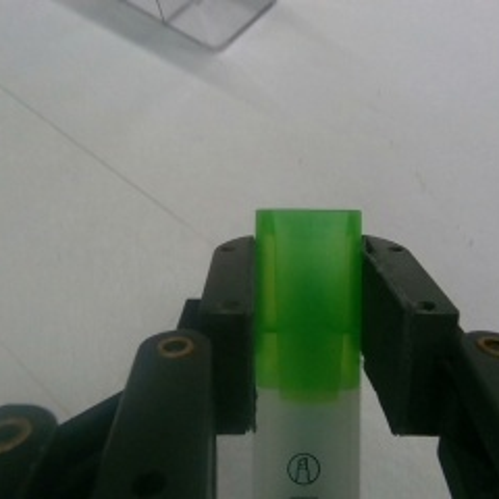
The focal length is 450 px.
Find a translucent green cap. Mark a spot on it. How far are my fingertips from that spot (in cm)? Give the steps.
Where the fingertips would meet: at (303, 275), depth ~ 11.2 cm
Translucent green cap: at (306, 240), depth ~ 9.3 cm
Forward = object depth - fingertip depth = 9.3 - 11.2 = -1.9 cm
Right of the fingertips ~ -0.1 cm
Down from the fingertips ~ -0.8 cm
Total distance = sqrt(forward**2 + right**2 + down**2) = sqrt((-1.9)**2 + (-0.1)**2 + (-0.8)**2) = 2.1 cm
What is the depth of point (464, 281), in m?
0.196
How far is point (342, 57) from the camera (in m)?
0.252
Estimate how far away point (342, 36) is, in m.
0.258
